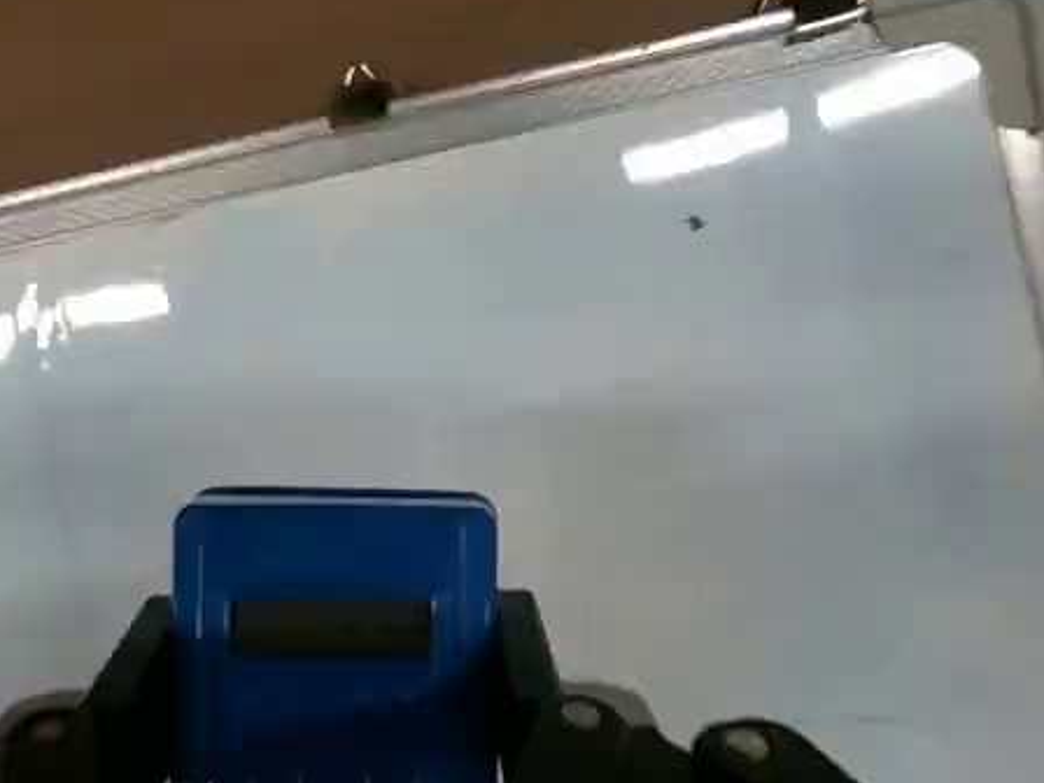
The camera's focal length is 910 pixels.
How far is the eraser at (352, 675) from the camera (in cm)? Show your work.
Actual size ≈ 4.3 cm
Edges: (179, 673), (477, 677)
Size in the image = √((477 - 179)² + (677 - 673)²) = 298 px
Depth = focal length × actual size / size in the image = 910 × 4.3 / 298 = 13.1 cm
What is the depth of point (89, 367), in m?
0.254
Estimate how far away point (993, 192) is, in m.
0.224
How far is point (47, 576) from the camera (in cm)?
25.8
